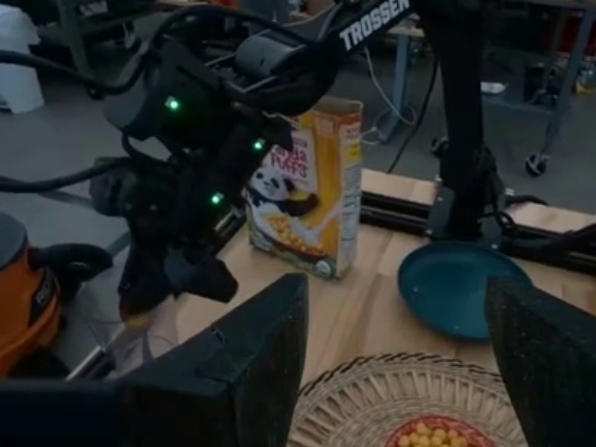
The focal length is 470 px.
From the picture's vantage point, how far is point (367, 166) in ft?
8.702

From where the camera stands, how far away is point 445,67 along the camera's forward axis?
21.98 inches

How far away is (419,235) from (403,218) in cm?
4.5

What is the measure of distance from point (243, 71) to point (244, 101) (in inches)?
1.57

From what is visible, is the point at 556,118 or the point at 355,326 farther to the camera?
the point at 556,118

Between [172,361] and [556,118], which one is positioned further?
[556,118]

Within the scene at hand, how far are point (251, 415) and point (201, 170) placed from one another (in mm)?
342

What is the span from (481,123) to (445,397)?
1.211 feet

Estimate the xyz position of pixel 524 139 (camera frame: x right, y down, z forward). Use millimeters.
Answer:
(1488, -556, 2887)

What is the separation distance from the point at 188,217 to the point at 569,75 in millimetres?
2527

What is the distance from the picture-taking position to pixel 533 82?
2.923 meters

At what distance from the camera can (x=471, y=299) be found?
65.3 cm

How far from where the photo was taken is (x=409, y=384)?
1.789 ft

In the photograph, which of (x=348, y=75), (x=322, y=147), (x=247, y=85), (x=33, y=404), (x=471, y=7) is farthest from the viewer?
(x=348, y=75)

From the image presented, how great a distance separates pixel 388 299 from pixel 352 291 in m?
0.054

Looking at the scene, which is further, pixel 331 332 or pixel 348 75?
pixel 348 75

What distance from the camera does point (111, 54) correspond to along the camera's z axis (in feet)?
13.064

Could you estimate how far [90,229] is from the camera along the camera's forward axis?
88.91 inches

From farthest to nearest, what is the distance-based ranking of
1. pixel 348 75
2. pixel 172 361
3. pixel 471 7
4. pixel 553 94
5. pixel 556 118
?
pixel 348 75
pixel 553 94
pixel 556 118
pixel 471 7
pixel 172 361

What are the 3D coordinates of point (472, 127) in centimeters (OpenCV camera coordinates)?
(24.3, -13.4, 62.3)

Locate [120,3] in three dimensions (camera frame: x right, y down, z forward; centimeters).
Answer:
(-139.6, -175.7, 390.2)

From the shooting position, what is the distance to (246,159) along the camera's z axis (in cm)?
40.5

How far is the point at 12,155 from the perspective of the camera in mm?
2814
